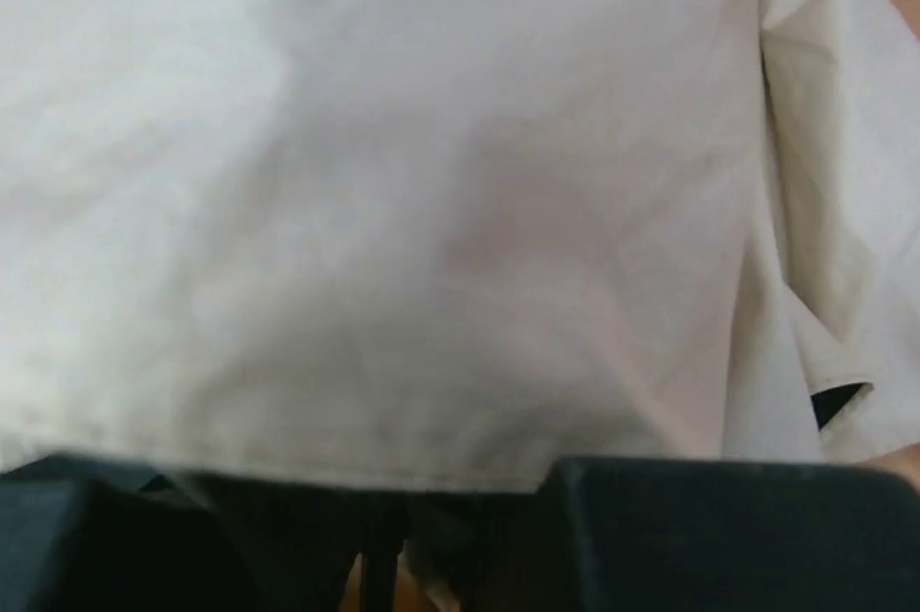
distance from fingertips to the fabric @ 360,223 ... 53 mm
